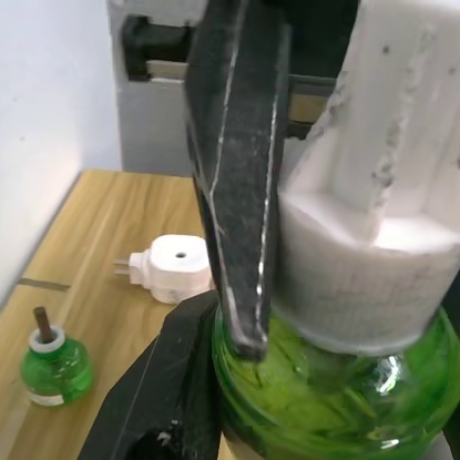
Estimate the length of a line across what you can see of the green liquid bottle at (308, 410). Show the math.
True size ≈ 3.5 cm
Edge pixels: (221, 411), (454, 409)
Size in the image = √((454 − 221)² + (411 − 409)²) = 233 px
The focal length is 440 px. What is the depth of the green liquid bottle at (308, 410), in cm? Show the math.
Distance from the camera = focal length × true size ÷ size in the image = 440 × 3.5 ÷ 233 = 6.6 cm
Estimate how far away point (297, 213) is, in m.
0.055
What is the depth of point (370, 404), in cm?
6.1
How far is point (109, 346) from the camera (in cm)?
34.8
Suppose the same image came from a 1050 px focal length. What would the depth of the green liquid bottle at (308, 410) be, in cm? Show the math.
Distance from the camera = focal length × true size ÷ size in the image = 1050 × 3.5 ÷ 233 = 15.8 cm
